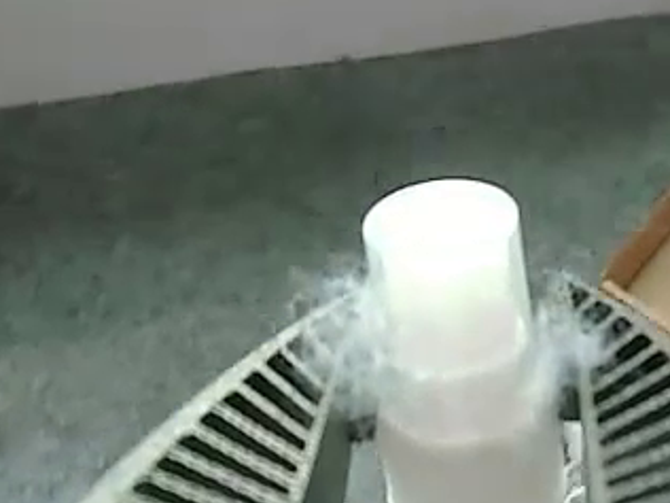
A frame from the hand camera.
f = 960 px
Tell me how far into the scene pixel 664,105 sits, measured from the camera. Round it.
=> 0.58 m
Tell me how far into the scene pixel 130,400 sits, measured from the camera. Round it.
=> 0.43 m
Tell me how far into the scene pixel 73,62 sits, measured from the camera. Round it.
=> 0.54 m
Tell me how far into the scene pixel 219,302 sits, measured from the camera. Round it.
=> 0.47 m
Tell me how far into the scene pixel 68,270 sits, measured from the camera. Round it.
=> 0.48 m
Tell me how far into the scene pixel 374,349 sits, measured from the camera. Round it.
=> 0.12 m
